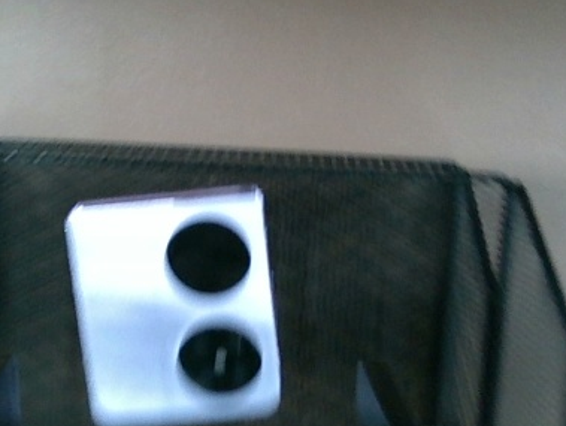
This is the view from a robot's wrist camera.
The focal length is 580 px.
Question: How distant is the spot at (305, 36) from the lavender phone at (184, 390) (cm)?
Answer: Around 18 centimeters, point to point.

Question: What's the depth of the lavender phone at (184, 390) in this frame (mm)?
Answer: It's roughly 220 millimeters from the lens.

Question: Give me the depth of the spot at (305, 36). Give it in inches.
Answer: 11 inches from the camera.

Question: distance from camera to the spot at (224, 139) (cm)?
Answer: It's about 29 centimeters away.

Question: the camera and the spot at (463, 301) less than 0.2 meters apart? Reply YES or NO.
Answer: NO.

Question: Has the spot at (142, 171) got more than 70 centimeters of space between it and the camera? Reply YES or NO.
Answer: NO.

